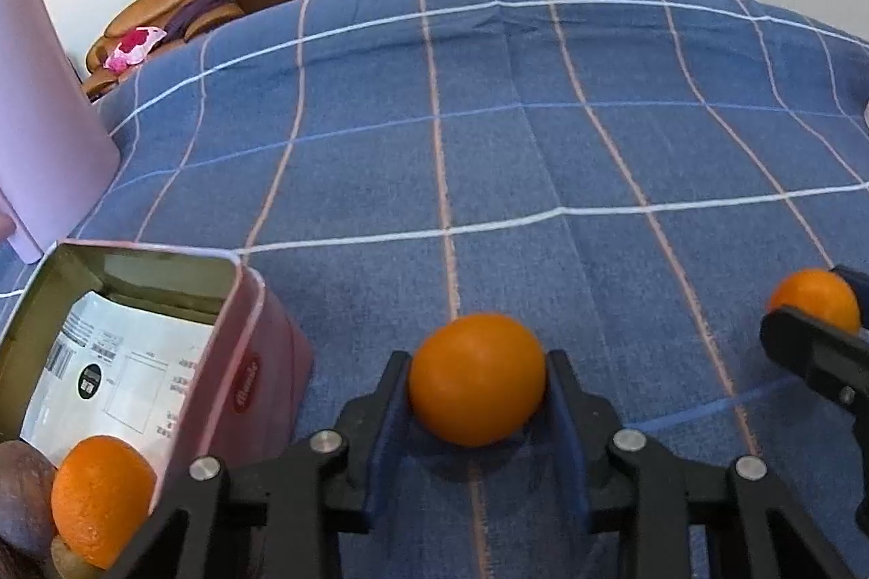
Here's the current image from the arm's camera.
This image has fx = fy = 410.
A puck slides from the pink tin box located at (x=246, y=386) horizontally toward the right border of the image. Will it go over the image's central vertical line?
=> yes
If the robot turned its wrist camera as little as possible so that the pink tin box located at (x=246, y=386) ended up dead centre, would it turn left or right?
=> left
